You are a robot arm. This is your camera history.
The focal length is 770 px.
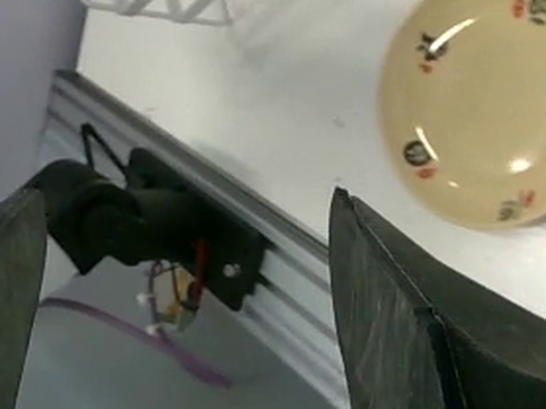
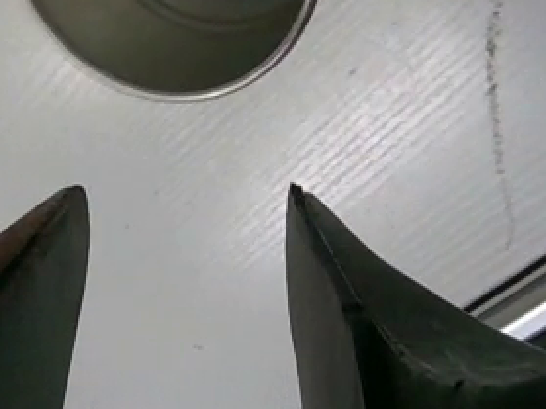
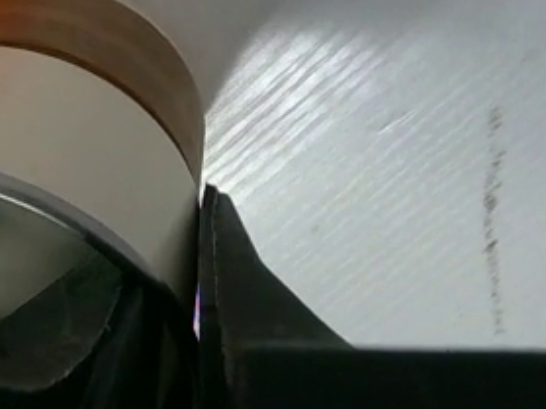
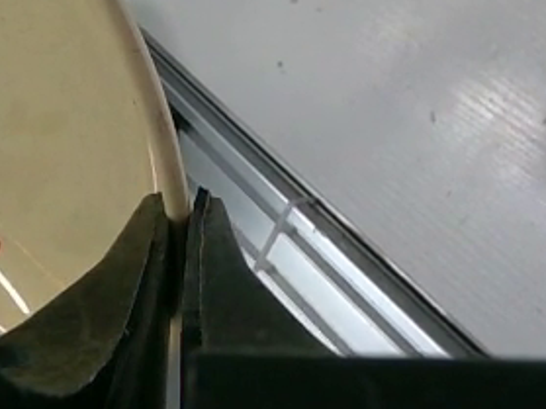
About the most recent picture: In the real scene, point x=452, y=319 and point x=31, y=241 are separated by 25.0 centimeters, point to point.
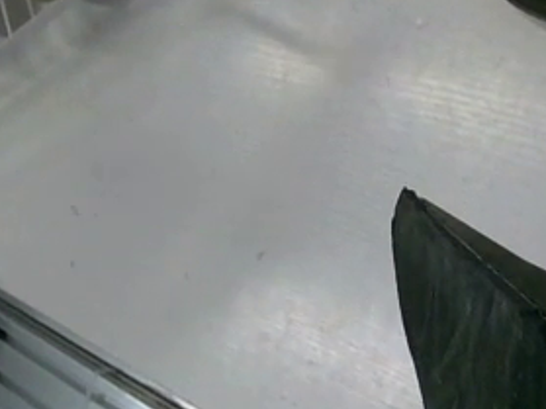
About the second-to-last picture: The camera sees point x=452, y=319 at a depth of 40.3 centimeters.
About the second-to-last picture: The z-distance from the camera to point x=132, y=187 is 16.8 centimeters.
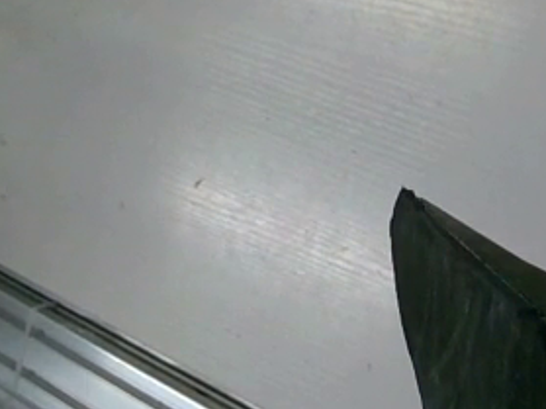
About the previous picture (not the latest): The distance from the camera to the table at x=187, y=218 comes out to 53.7 centimeters.
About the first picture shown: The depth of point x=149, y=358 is 74.7 centimeters.
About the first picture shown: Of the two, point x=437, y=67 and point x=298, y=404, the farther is point x=298, y=404.
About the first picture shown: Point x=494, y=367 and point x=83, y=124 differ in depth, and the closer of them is point x=494, y=367.
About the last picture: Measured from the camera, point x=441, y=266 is 11.9 centimeters away.
